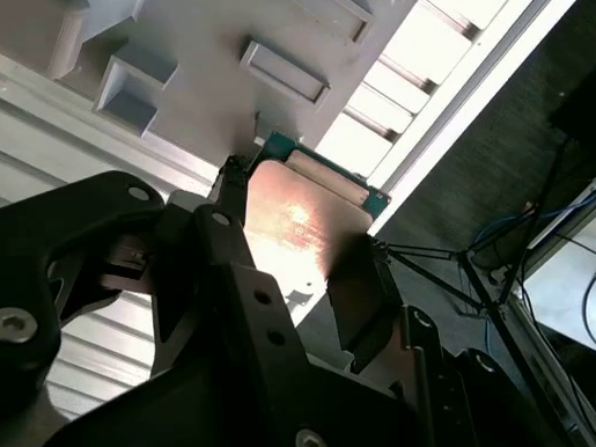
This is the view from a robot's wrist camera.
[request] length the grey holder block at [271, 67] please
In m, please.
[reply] 0.057 metres
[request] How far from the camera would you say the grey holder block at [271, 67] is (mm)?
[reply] 285 millimetres
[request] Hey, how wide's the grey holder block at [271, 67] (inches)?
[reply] 0.7 inches
